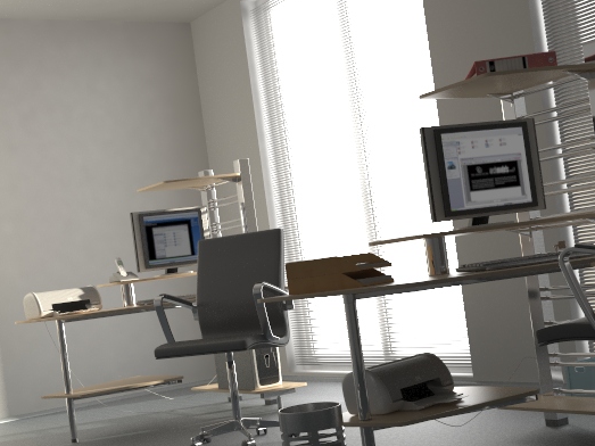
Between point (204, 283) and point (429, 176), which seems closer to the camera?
point (429, 176)

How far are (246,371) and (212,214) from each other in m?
1.22

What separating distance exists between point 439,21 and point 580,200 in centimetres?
142

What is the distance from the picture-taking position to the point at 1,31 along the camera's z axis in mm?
7547

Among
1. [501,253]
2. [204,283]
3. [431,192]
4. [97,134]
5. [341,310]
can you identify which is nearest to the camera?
[431,192]

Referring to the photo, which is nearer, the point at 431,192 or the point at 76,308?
the point at 431,192

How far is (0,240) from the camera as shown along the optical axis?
7.35m

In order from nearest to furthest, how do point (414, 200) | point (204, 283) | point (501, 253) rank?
point (204, 283) < point (501, 253) < point (414, 200)

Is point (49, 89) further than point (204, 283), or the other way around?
point (49, 89)

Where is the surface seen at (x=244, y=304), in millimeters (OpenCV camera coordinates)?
(-274, 416, 5144)

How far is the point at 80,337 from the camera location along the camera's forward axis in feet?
25.0

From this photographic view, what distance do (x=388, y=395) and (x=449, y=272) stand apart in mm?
678

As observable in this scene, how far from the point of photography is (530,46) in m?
5.48

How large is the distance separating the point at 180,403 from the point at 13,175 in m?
2.13

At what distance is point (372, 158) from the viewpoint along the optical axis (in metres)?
6.94

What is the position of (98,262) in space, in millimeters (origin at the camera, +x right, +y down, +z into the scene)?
(-1547, 305, 7768)

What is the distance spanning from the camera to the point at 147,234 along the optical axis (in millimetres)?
6262

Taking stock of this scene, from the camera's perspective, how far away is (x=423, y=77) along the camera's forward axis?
6.45m

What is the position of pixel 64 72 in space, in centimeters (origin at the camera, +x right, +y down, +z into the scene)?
(-181, -117, 779)

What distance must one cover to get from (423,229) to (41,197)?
294 centimetres

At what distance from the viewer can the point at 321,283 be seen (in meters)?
3.55

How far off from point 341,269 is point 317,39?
391 centimetres

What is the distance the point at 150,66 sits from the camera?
324 inches
